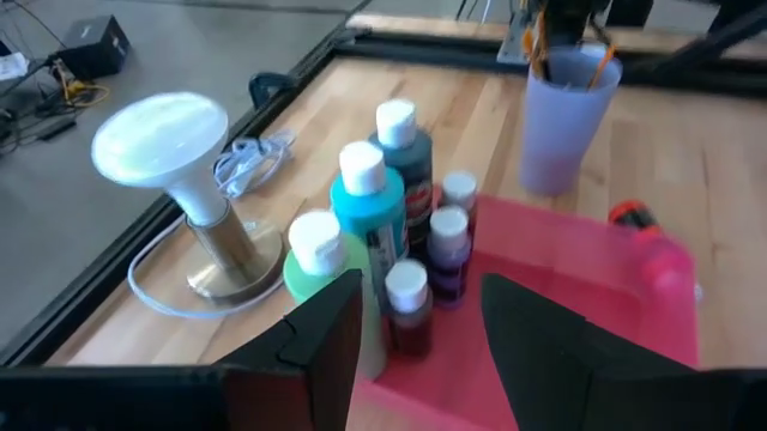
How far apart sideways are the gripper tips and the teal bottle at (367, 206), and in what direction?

0.9 in to the left

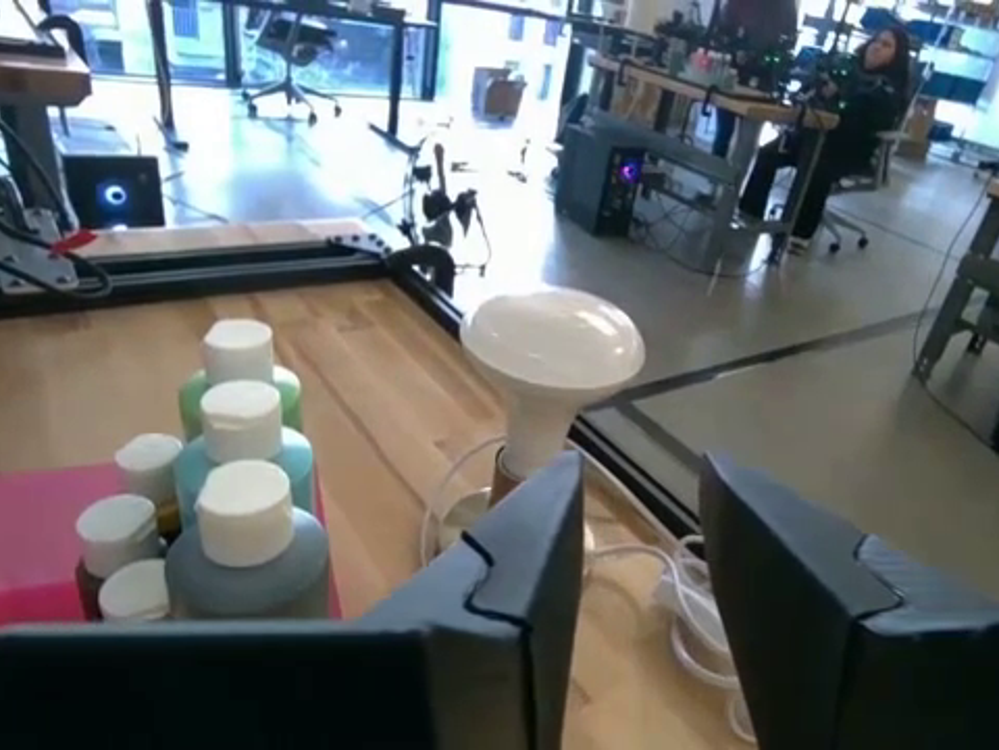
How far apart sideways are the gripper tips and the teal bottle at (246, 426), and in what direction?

5.2 in to the left

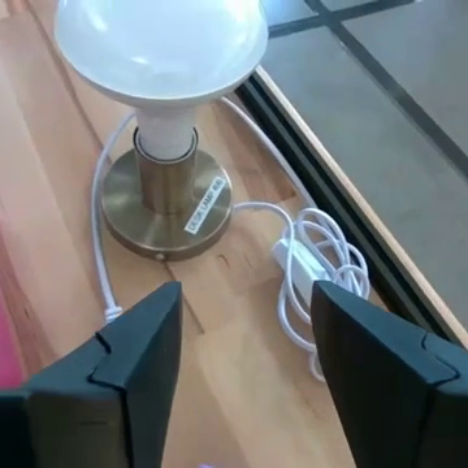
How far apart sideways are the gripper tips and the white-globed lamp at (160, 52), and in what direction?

1.3 in to the left

